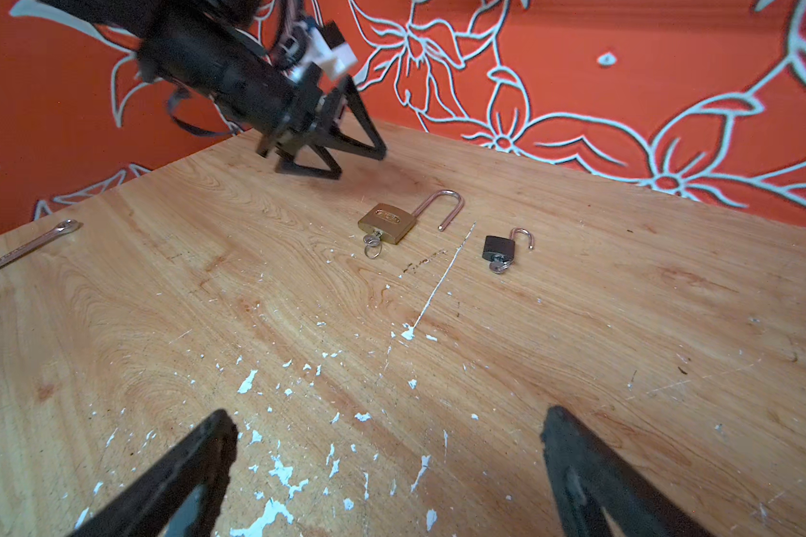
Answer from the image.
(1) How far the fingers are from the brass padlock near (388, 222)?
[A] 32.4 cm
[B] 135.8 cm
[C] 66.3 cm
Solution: A
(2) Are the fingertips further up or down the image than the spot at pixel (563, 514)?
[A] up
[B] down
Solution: A
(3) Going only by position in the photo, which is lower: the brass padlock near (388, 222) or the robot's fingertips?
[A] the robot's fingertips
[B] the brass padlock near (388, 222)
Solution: A
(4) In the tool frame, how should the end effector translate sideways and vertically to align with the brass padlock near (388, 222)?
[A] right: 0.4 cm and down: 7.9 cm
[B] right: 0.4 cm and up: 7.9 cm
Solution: A
